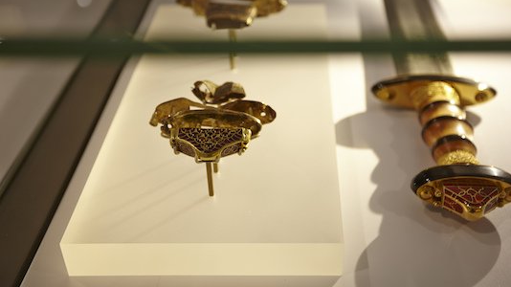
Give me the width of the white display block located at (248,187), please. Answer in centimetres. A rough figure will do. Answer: 22 centimetres
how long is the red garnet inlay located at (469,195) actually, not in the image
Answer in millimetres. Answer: 43 millimetres
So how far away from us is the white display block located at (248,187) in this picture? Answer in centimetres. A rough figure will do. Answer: 95 centimetres
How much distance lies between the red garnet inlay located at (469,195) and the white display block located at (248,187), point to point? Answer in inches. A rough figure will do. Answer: 7 inches
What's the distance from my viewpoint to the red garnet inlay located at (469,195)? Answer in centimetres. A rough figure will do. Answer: 90 centimetres
